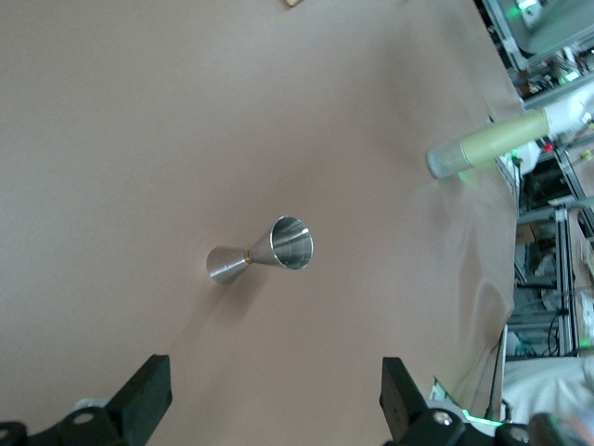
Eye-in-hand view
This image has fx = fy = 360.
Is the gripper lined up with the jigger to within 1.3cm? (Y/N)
N
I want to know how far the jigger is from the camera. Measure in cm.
33.3cm
